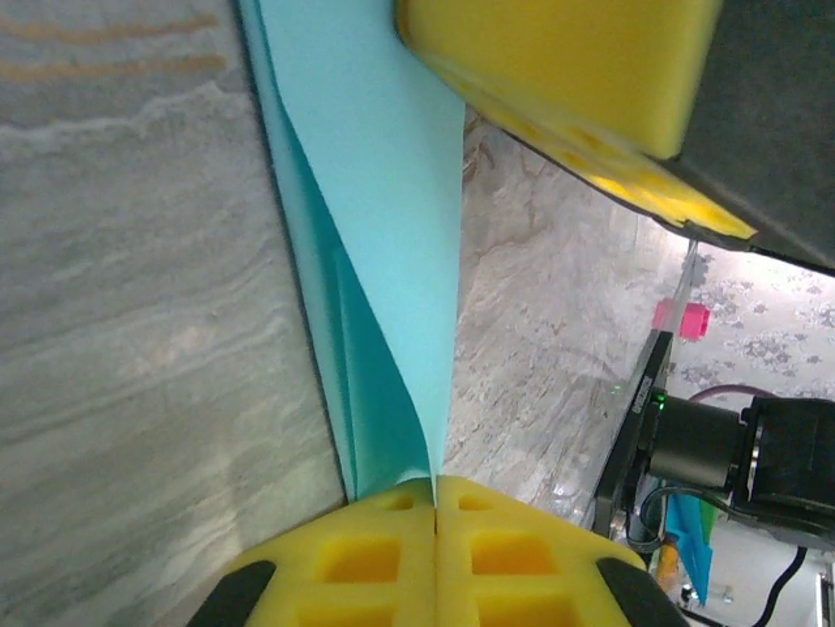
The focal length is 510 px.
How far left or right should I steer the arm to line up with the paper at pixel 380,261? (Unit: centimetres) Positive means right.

-0.8

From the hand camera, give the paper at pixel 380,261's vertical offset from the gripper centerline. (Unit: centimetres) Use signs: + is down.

-4.7

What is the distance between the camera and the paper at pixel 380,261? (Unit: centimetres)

7.3

